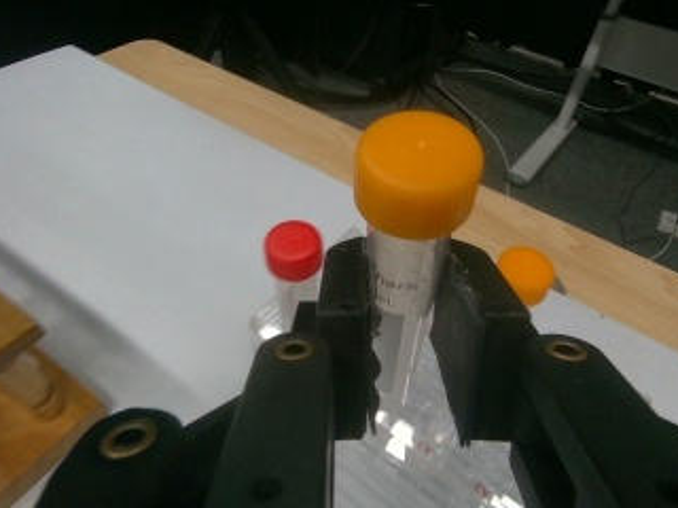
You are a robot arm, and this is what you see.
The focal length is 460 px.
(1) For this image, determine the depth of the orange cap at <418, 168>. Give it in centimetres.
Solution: 5.9 centimetres
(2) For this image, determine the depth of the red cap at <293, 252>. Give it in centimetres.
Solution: 15.8 centimetres
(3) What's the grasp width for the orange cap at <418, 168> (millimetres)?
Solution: 16 millimetres
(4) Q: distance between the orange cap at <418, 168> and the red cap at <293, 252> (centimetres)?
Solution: 10.4 centimetres
